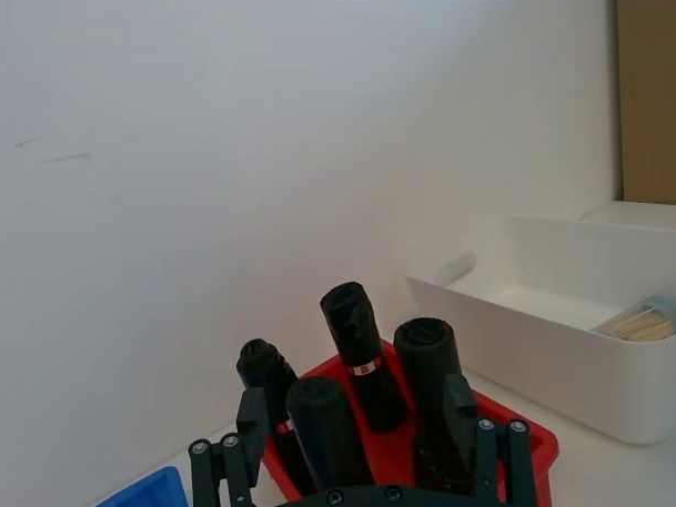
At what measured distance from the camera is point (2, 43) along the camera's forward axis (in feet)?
1.229

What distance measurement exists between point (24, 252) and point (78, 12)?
0.745 feet

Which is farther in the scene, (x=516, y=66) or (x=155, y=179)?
(x=516, y=66)

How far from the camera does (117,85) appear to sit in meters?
0.421

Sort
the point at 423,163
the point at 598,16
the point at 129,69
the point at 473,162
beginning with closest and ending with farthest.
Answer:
the point at 129,69
the point at 423,163
the point at 473,162
the point at 598,16

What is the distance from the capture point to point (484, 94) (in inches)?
25.51

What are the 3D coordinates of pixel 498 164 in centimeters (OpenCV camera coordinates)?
(25.3, -14.0, 68.7)

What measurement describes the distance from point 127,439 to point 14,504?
11.0 centimetres

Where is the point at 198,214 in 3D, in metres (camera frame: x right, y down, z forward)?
(-0.153, -0.043, 0.479)

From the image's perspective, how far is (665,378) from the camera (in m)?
0.323

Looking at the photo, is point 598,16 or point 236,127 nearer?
point 236,127

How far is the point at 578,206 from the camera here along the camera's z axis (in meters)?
0.801

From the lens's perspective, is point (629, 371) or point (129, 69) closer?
point (629, 371)

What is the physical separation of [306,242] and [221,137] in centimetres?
16.1

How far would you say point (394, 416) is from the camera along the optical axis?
0.437m

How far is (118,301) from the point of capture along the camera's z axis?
453 mm

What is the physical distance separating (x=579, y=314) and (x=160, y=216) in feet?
1.667

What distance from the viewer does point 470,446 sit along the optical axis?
15.2 cm

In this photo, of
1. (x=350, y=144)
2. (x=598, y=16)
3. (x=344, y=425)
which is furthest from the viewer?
(x=598, y=16)

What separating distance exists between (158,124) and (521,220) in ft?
1.497

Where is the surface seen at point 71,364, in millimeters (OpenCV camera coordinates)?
(-270, 113, 440)

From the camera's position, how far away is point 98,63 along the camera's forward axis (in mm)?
411

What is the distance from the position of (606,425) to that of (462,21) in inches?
20.83
